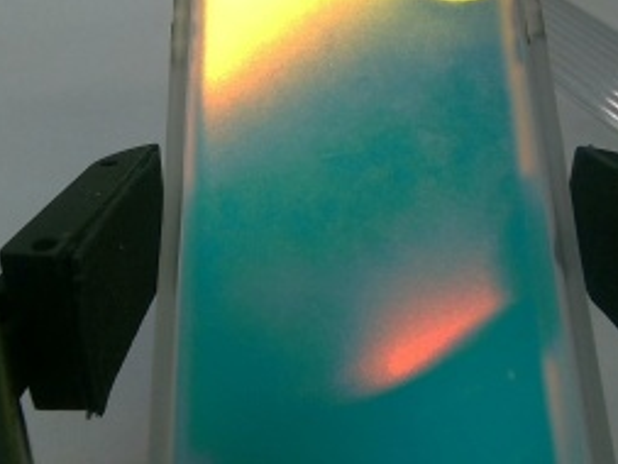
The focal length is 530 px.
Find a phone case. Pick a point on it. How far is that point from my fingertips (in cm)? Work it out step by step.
Where the fingertips would meet: at (357, 180), depth: about 11.2 cm
Phone case: at (370, 306), depth: about 8.0 cm
Forward = object depth - fingertip depth = 8.0 - 11.2 = -3.2 cm
Right of the fingertips: about -0.1 cm
Down from the fingertips: about 1.8 cm
Distance = sqrt(forward^2 + right^2 + down^2) = sqrt((-3.2)^2 + (-0.1)^2 + 1.8^2) = 3.7 cm
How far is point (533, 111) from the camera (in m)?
0.089
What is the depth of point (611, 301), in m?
0.089
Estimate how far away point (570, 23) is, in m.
0.337
